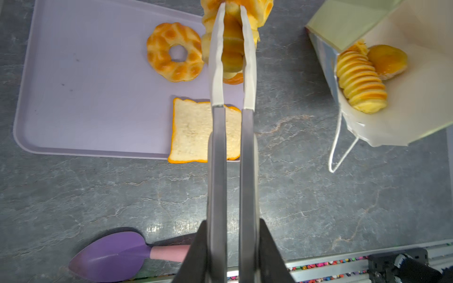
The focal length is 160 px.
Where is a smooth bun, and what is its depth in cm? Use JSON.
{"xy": [387, 61], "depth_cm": 32.1}
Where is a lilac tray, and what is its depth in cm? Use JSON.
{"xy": [98, 102], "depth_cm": 27.3}
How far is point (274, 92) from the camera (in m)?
0.363
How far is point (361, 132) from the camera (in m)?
0.271
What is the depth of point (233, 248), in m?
0.312
